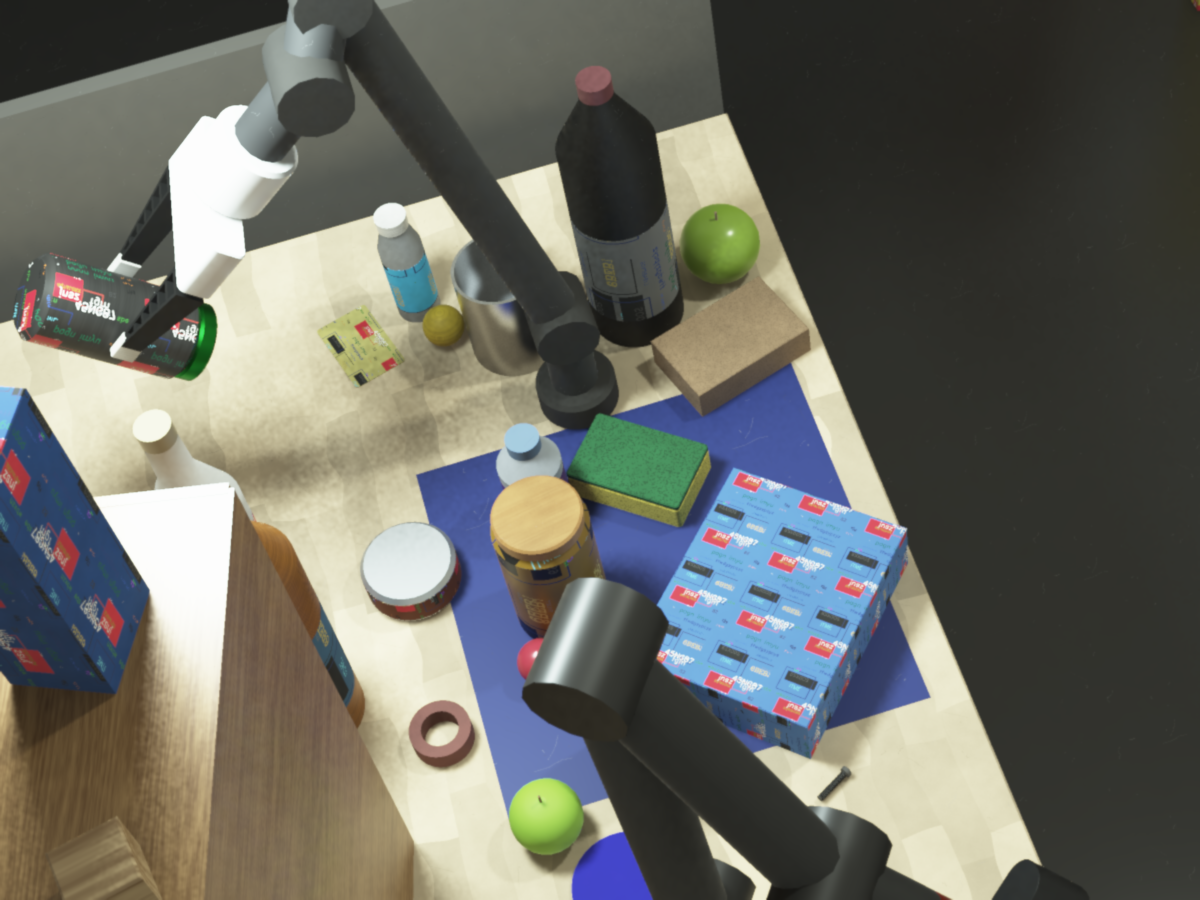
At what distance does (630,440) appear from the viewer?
184.5 centimetres

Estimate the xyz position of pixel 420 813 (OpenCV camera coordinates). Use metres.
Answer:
(-0.147, 0.299, 1.706)

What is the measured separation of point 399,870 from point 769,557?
15.62 inches

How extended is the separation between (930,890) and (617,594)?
30.6 centimetres

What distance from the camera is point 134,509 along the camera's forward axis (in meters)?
1.264

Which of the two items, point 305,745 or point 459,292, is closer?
point 305,745

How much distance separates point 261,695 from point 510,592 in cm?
48.1

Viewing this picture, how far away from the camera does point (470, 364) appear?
196.2 cm

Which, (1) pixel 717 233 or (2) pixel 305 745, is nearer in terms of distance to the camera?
(2) pixel 305 745

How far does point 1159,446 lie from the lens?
280.9 cm

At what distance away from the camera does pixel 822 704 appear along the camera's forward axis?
166.0 cm

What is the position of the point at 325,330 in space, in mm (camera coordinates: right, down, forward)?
(-265, -116, 2009)

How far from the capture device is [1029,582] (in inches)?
107.05

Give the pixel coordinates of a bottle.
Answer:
[405, 263]

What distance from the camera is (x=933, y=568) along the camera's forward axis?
9.023ft

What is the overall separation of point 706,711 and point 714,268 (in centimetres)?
80.7

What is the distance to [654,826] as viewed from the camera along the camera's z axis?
1285 mm

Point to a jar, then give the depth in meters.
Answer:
[542, 546], 1.654 meters

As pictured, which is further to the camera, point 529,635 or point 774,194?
point 774,194
